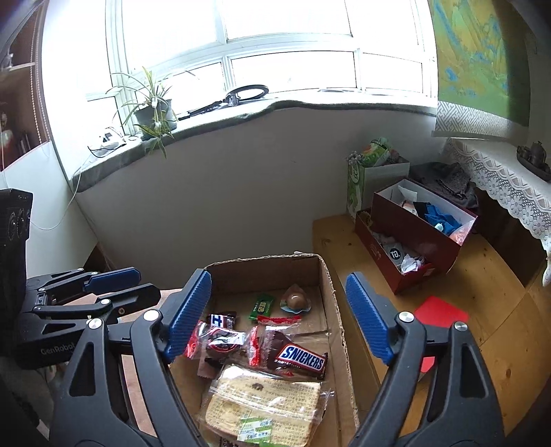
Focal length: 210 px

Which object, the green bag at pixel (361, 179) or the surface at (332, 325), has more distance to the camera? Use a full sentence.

Seen from the camera, of the green bag at pixel (361, 179) and the surface at (332, 325) the further one is the green bag at pixel (361, 179).

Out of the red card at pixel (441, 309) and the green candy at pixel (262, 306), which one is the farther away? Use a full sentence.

Of the red card at pixel (441, 309) and the green candy at pixel (262, 306), the camera is farther from the red card.

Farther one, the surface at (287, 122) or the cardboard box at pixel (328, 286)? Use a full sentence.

Between the cardboard box at pixel (328, 286) and the surface at (287, 122), the one that lies farther from the camera is the surface at (287, 122).

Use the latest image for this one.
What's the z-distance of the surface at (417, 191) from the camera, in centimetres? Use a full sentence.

The surface at (417, 191) appears at a camera distance of 57.0 cm.

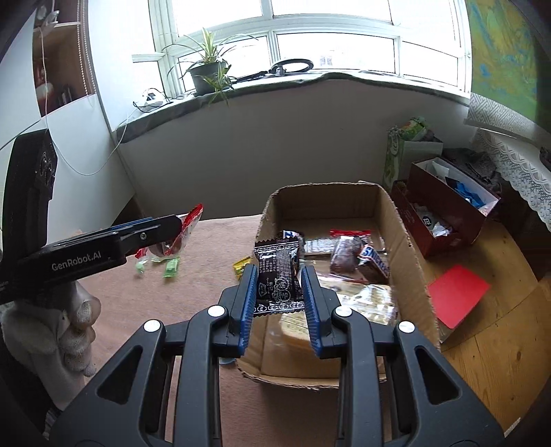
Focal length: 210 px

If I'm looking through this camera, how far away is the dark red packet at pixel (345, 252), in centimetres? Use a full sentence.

The range from the camera to the dark red packet at pixel (345, 252) is 23.5 cm.

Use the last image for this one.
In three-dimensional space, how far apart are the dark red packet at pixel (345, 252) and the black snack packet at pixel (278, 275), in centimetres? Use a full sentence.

The distance of the dark red packet at pixel (345, 252) from the black snack packet at pixel (278, 275) is about 14.6 cm.

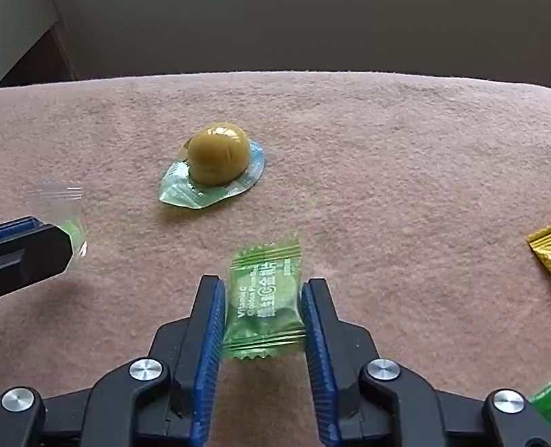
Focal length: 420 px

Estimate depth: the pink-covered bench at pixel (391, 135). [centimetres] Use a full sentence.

Looking through the camera, the pink-covered bench at pixel (391, 135) is about 18.5 cm away.

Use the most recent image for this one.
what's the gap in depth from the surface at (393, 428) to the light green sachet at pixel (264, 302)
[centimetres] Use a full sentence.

The range offset of the light green sachet at pixel (264, 302) beyond the surface at (393, 428) is 5.3 cm.

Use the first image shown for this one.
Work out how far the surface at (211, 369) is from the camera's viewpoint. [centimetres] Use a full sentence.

In camera coordinates, the surface at (211, 369) has a depth of 19.7 cm.

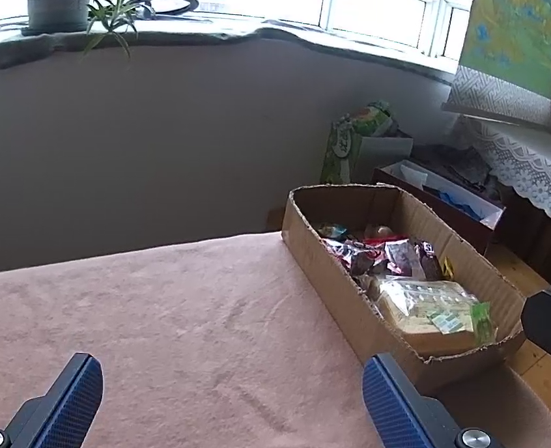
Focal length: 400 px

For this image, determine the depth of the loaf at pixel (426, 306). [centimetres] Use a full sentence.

Seen from the camera, the loaf at pixel (426, 306) lies at a depth of 33.6 cm.

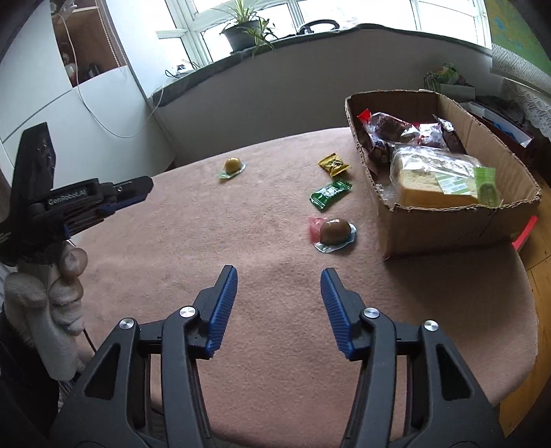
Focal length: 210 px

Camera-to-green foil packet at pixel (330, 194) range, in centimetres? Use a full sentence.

From where the picture was taken, the green foil packet at pixel (330, 194) is about 22.1 cm away.

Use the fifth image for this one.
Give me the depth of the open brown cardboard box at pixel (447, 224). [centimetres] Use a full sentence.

Along the camera's viewing axis, the open brown cardboard box at pixel (447, 224) is 10.7 cm out.

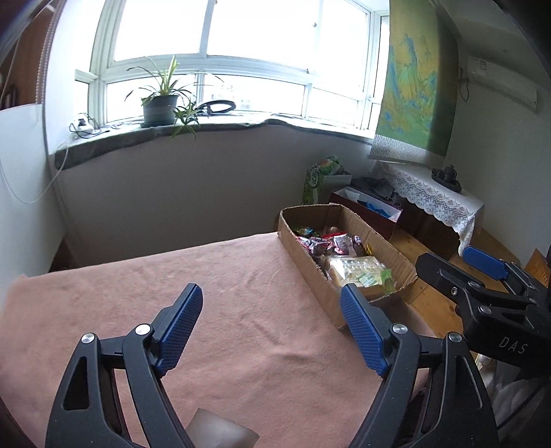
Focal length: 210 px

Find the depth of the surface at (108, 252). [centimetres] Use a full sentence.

The surface at (108, 252) has a depth from the camera of 68.0 cm.

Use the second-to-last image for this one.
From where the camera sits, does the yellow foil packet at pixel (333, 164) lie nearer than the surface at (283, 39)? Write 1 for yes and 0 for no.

1

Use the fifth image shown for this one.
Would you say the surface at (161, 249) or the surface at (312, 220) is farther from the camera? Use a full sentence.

Depth comparison of the surface at (161, 249) and the surface at (312, 220): the farther is the surface at (161, 249).

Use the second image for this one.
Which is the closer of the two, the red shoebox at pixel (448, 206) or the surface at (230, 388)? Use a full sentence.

Measured from the camera, the closer of the red shoebox at pixel (448, 206) and the surface at (230, 388) is the surface at (230, 388).

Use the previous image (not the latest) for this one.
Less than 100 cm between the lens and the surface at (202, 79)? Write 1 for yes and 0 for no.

1

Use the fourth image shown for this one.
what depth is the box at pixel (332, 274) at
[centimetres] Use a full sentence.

Along the camera's viewing axis, the box at pixel (332, 274) is 34.6 cm out.

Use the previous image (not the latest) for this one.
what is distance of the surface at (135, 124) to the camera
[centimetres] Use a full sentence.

The surface at (135, 124) is at a depth of 63.3 cm.

